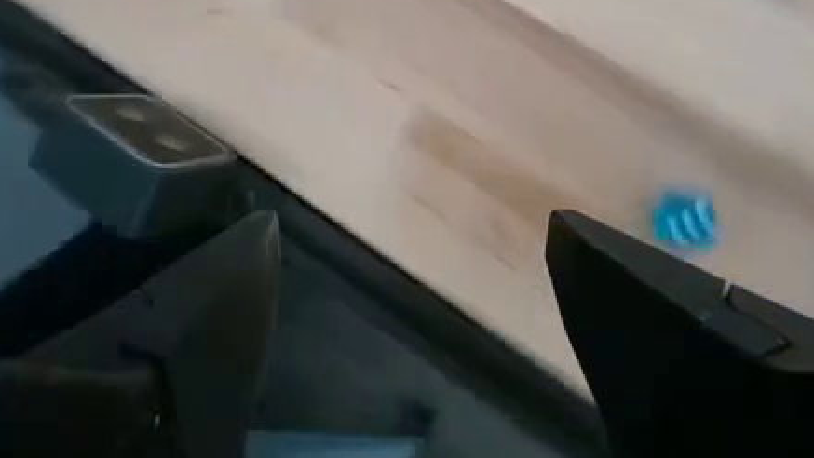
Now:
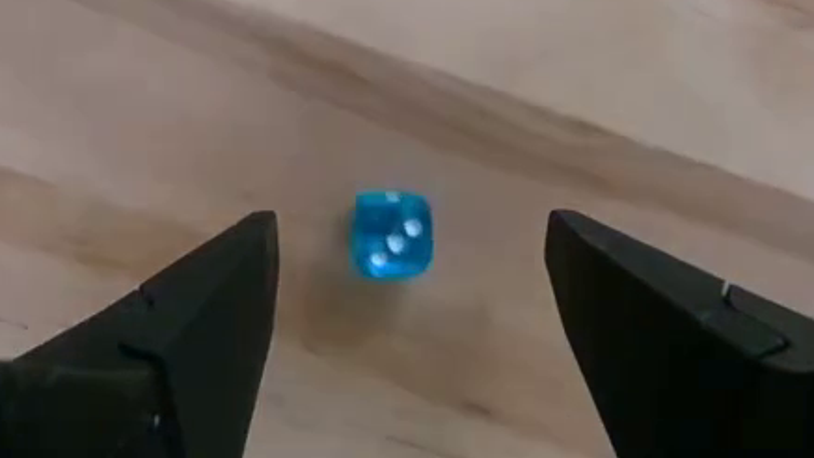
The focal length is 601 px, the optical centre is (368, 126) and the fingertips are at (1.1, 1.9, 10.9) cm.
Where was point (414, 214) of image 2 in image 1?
[709, 209]
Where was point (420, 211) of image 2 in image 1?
[712, 208]
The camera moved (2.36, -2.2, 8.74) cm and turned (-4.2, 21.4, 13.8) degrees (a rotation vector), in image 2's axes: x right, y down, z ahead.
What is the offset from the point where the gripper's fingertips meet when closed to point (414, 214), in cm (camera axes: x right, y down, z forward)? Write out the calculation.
Match in image 1: (709, 209)
Lens distortion: small
With the camera's turn undone = (709, 209) rotated by (4.2, -21.4, -13.8) degrees = (459, 109)
Disparity in y = 109 - 214 = -105 px
Pixels from centre = 109 - 126 = -17 px
Depth = (focal length × move down - pixels from centre × move ahead) / disparity = (601 × (-2.2) - (-17) × 8.74) / (-105) = (-1322.2 - (-148.58)) / (-105) = -1173.62 / (-105) = 11.2 cm
Right of the camera = (x - centre x) × depth / focal length = (414 - 368) × 11.2 / 601 = 0.9 cm
Down from the camera = (y - centre y) × depth / focal length = (214 - 126) × 11.2 / 601 = 1.6 cm
Offset = (right, down, depth) - fingertips = (0.9, 1.6, 11.2) - (1.1, 1.9, 10.9) = (-0.2, -0.3, 0.3) cm
Would closing now pinch that exact spot? yes
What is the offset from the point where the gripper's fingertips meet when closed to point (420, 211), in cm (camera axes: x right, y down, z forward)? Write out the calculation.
Match in image 1: (712, 208)
Lens distortion: small
With the camera's turn undone = (712, 208) rotated by (4.2, -21.4, -13.8) degrees = (461, 107)
Disparity in y = 107 - 211 = -104 px
Pixels from centre = 107 - 126 = -19 px
Depth = (focal length × move down - pixels from centre × move ahead) / disparity = (601 × (-2.2) - (-19) × 8.74) / (-104) = (-1322.2 - (-166.06)) / (-104) = -1156.14 / (-104) = 11.1 cm
Right of the camera = (x - centre x) × depth / focal length = (420 - 368) × 11.1 / 601 = 1.0 cm
Down from the camera = (y - centre y) × depth / focal length = (211 - 126) × 11.1 / 601 = 1.6 cm
Offset = (right, down, depth) - fingertips = (1.0, 1.6, 11.1) - (1.1, 1.9, 10.9) = (-0.1, -0.3, 0.2) cm
Would closing now pinch that exact spot? yes
